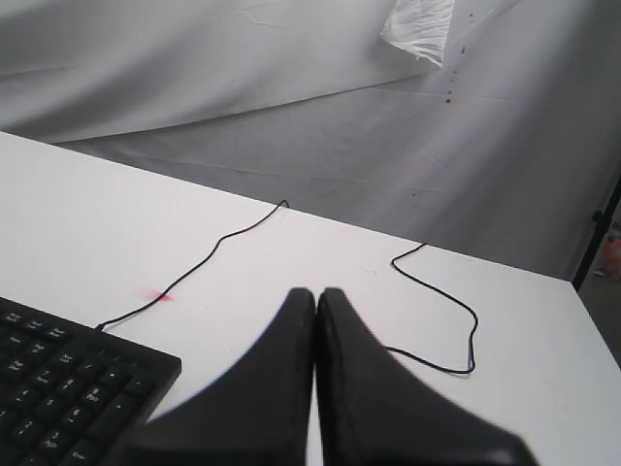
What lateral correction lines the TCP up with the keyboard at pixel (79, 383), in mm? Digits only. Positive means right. -156
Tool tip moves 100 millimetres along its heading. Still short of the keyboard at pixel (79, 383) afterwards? yes
